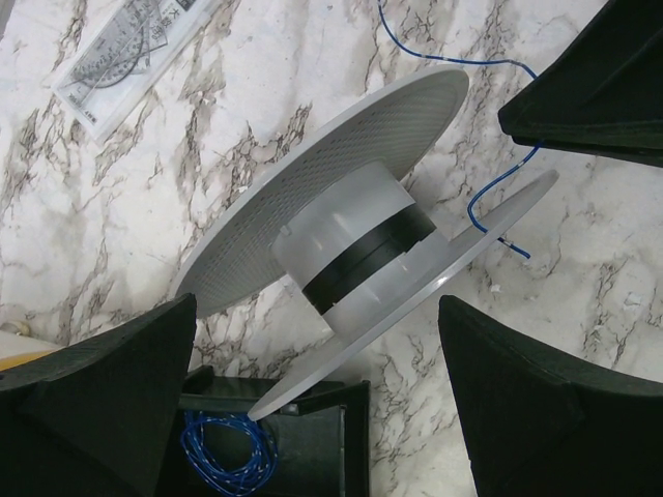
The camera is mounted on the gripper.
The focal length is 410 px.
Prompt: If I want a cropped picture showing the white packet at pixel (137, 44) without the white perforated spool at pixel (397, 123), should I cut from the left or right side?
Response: Right

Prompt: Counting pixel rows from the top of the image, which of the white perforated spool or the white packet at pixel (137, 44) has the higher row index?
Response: The white perforated spool

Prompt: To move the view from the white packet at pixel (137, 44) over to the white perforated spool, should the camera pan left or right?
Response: Right

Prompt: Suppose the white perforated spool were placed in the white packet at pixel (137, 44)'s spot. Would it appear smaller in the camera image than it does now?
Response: Yes

